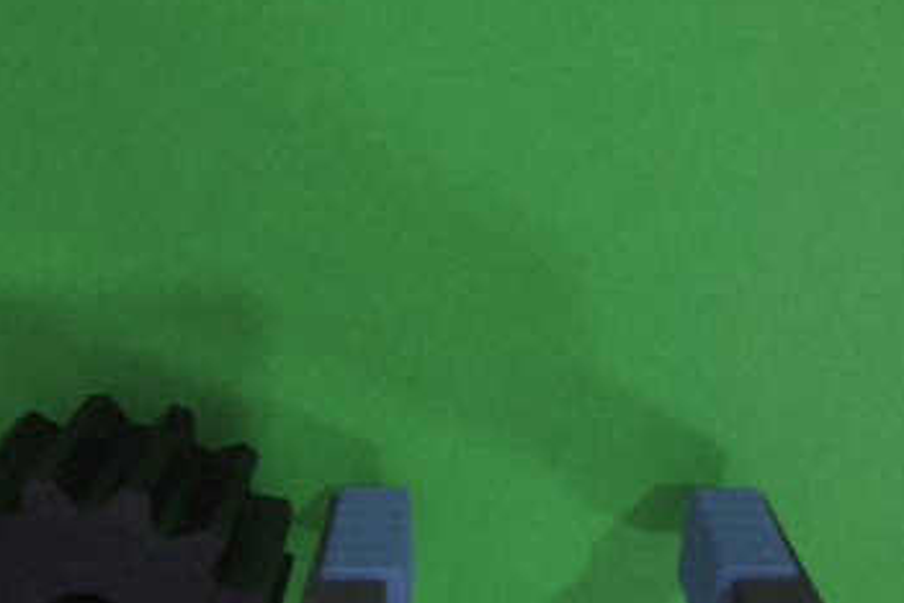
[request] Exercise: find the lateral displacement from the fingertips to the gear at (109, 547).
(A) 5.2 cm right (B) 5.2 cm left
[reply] (B) 5.2 cm left
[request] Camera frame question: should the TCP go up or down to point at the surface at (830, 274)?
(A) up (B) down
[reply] (A) up
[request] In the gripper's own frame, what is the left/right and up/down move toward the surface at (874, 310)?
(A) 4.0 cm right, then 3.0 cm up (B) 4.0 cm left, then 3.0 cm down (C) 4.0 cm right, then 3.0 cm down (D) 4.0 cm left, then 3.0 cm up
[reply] (A) 4.0 cm right, then 3.0 cm up
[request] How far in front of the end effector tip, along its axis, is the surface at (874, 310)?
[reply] 0.6 cm.
